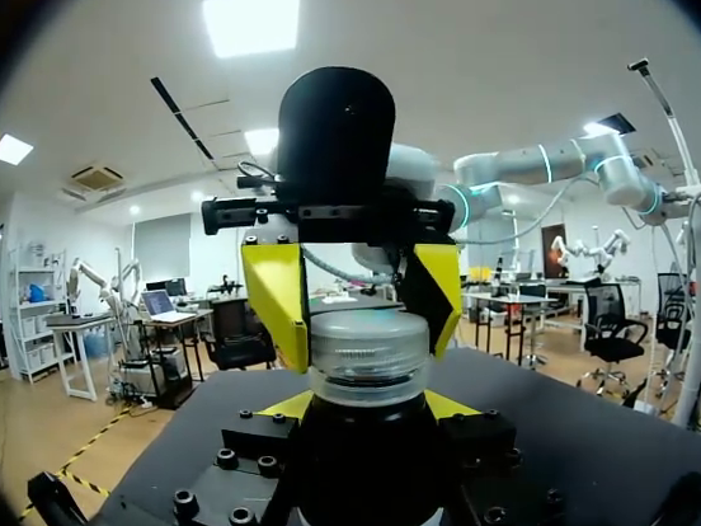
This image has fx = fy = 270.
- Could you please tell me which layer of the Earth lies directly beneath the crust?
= The mantle
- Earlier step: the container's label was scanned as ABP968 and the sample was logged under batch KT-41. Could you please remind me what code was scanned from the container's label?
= The code scanned from the container's label was ABP968.
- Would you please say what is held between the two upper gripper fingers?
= A clear, round plastic lid
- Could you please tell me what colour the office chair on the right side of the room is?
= The office chair on the right is black.
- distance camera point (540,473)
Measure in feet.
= 0.5
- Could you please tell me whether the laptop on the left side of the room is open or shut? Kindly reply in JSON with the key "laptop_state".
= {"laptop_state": "open"}
